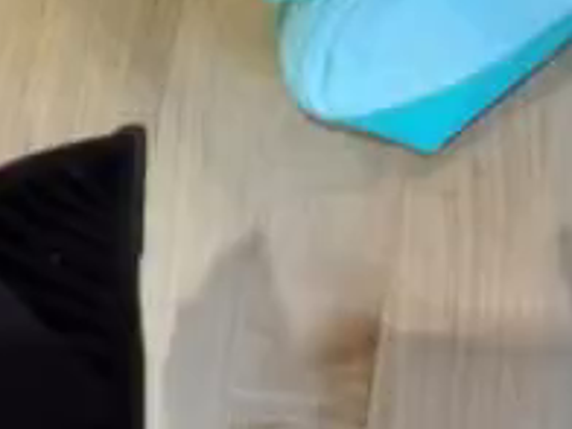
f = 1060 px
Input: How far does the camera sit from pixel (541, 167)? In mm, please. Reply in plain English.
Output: Measured from the camera, pixel (541, 167) is 369 mm away.
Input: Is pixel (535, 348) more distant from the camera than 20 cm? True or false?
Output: true
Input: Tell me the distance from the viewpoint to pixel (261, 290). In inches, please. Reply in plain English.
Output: The range from the camera to pixel (261, 290) is 14.9 in.
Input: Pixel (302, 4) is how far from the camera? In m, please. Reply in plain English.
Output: Pixel (302, 4) appears at a camera distance of 0.322 m.
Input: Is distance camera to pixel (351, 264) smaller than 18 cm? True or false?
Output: false
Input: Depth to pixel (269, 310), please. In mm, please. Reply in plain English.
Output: Pixel (269, 310) sits 376 mm from the camera.
